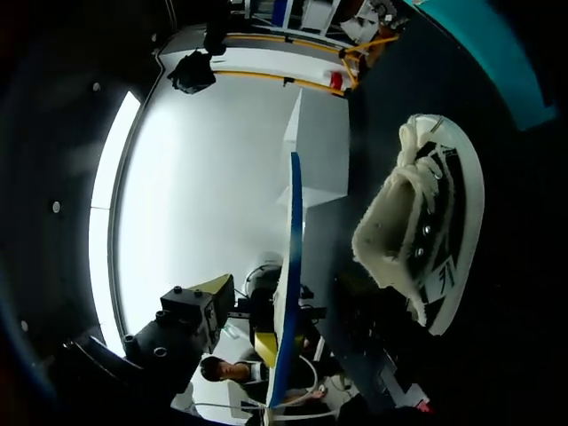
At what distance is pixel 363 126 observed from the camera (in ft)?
1.223

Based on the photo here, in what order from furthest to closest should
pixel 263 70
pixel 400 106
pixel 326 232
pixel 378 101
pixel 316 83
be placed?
1. pixel 263 70
2. pixel 316 83
3. pixel 326 232
4. pixel 378 101
5. pixel 400 106

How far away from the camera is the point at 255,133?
1674 millimetres

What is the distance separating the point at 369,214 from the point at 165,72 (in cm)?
288.4

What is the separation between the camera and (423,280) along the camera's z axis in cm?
10.8

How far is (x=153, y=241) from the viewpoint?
1.471 m

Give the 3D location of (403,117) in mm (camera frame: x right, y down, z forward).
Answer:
(193, -152, 234)

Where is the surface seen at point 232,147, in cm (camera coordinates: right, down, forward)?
(-48.7, -58.9, 163.6)

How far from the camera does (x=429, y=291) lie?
0.109m

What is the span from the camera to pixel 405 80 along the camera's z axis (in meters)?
0.212

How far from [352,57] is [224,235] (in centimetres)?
221.6

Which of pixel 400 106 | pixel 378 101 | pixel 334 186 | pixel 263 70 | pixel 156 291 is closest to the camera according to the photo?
pixel 400 106

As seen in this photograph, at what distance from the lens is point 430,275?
108 mm

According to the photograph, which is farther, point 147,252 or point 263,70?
point 263,70

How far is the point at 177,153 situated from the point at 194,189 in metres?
0.435

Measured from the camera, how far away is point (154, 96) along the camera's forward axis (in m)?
1.558

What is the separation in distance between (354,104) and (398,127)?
0.224m

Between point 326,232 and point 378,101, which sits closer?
point 378,101

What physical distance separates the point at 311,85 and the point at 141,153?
1.802 metres

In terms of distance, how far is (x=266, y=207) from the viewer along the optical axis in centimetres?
164.2

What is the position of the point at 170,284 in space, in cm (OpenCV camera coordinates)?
(-110.0, 70.7, 146.2)

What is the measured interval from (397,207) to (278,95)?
2006mm

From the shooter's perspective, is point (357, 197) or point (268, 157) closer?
point (357, 197)
